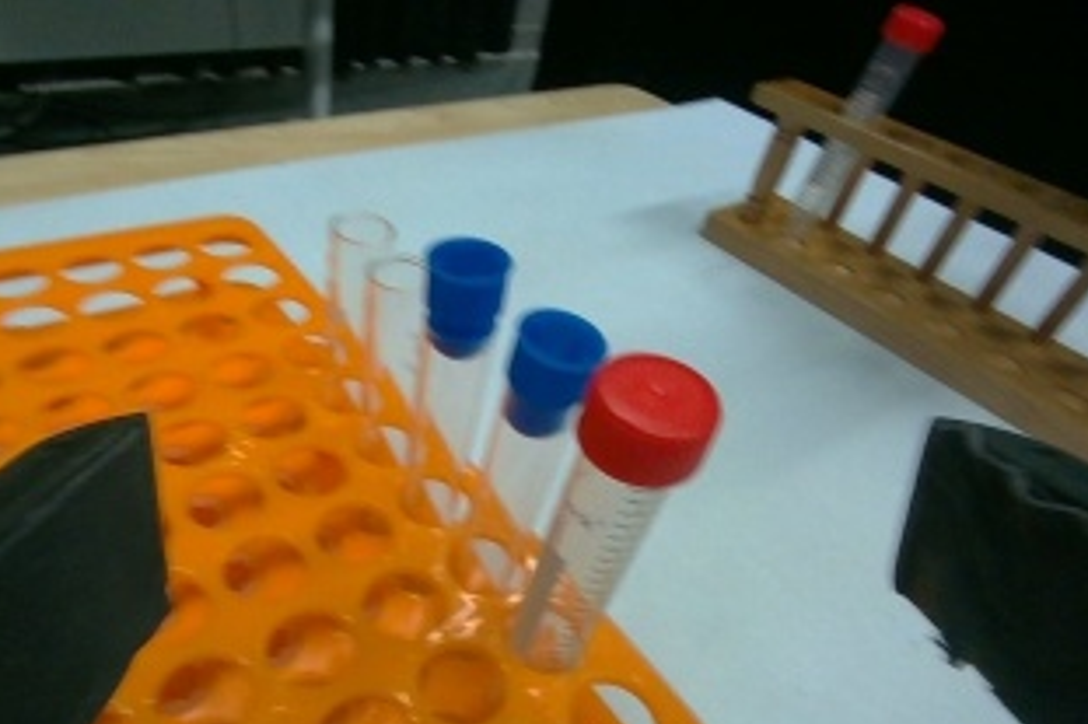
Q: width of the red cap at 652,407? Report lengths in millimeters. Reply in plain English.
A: Measured across, the red cap at 652,407 comes to 19 millimetres.
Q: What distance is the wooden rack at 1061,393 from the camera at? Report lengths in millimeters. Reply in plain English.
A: The camera is separated from the wooden rack at 1061,393 by 337 millimetres.
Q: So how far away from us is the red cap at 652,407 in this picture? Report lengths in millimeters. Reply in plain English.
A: The camera sees the red cap at 652,407 at a depth of 113 millimetres.
